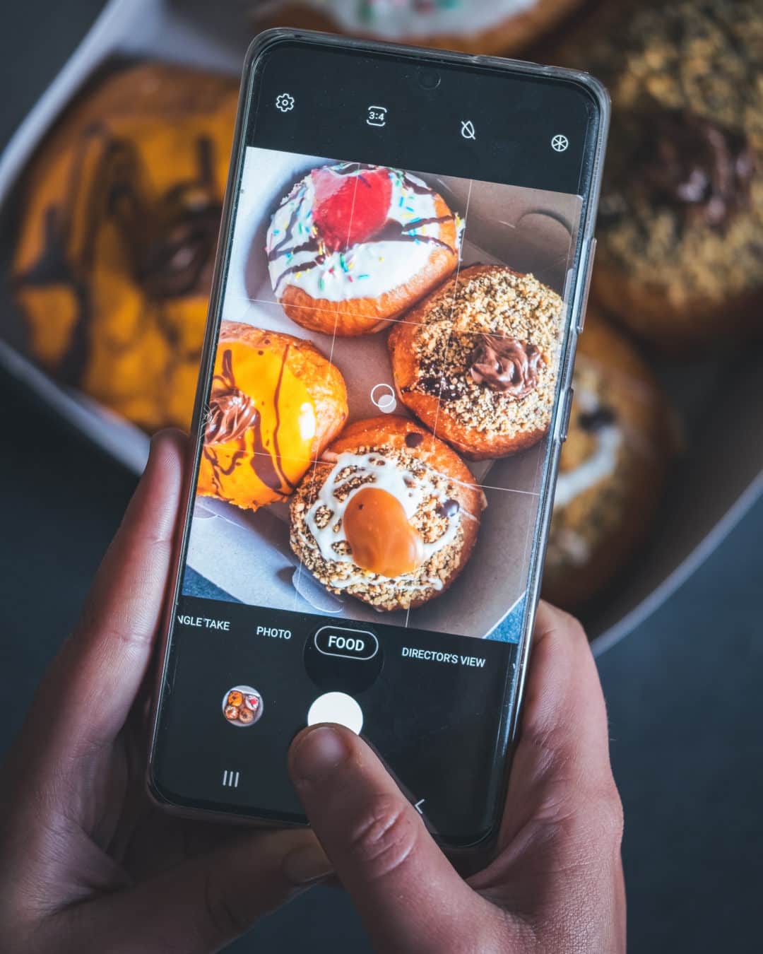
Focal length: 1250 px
(1) Could you tell me how long the smartphone seen at (376, 425) is in the real world? Tell me briefly.
Solution: 160 mm, roughly.
(2) 120 mm wide hole, the smartphone seen at (376, 425) pass or not
(yes/no)
Solution: yes
